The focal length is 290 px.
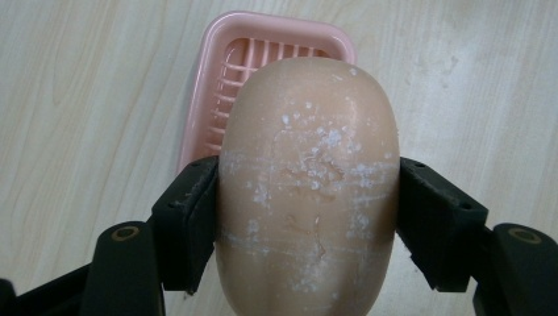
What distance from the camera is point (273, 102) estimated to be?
78mm

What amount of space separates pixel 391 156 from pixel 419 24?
146 millimetres

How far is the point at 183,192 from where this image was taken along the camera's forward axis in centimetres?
7.3

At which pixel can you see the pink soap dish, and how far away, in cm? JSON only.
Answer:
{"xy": [211, 84], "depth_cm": 16.4}

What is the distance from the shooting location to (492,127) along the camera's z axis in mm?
179

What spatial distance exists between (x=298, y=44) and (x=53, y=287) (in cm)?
15.3

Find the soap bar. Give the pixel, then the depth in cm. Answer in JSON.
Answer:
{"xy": [307, 191], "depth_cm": 7.4}

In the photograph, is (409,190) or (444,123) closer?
(409,190)

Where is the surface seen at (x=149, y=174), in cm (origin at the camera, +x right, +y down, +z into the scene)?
(-8.5, 1.1, 18.7)

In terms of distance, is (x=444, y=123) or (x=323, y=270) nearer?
(x=323, y=270)

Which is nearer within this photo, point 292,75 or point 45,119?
point 292,75

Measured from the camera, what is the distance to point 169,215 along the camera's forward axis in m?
0.066

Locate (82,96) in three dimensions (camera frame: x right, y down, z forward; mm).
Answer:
(-133, -42, 191)

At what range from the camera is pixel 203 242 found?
0.077 m

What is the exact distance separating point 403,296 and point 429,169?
0.410 ft

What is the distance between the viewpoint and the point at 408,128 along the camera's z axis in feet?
0.595

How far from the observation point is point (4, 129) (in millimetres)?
192

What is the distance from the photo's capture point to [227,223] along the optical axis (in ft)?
0.267
